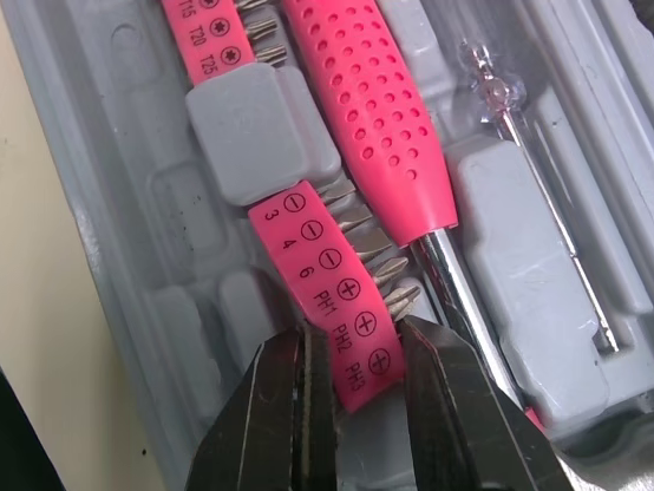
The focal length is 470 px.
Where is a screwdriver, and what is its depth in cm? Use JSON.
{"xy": [374, 109], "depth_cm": 10.5}
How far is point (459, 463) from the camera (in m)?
0.060
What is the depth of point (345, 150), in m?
0.108
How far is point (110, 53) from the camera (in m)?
0.120
